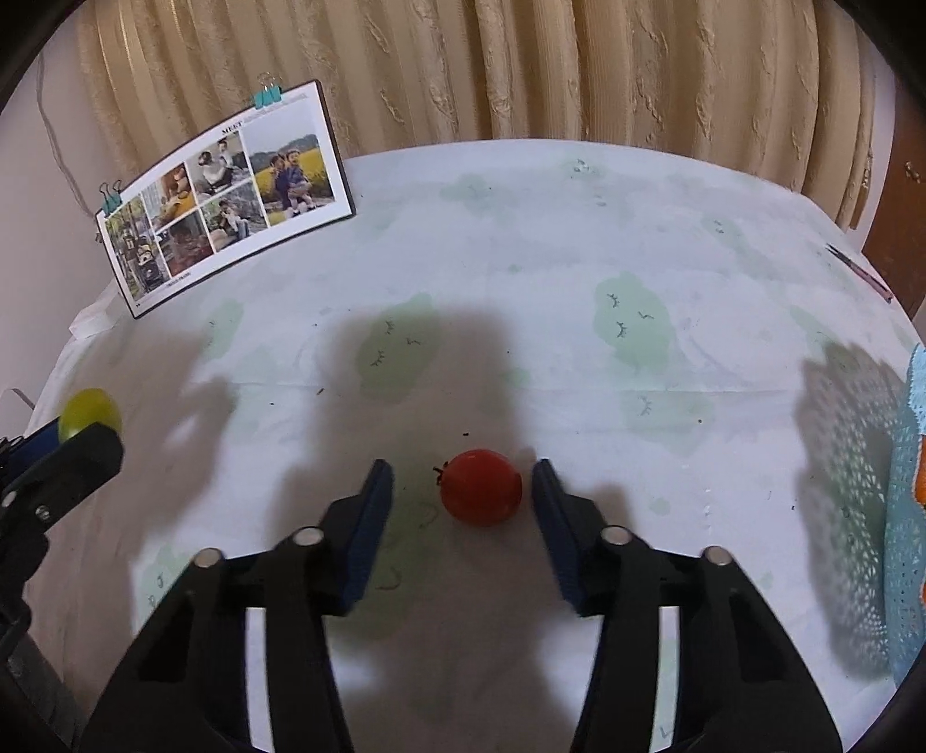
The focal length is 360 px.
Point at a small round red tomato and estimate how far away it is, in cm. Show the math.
Location: (481, 488)
Opposite edges: (440, 496), (522, 480)
Apparent span = √((522 − 440)² + (496 − 480)²) = 84 px
Real span ≈ 2.7 cm
Distance from the camera = focal length × real span ÷ apparent span = 360 × 2.7 ÷ 84 = 11.6 cm
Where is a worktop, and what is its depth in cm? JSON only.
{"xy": [579, 244], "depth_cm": 21.2}
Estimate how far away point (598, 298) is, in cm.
17.9
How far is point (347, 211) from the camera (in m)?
0.287
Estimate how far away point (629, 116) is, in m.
0.484
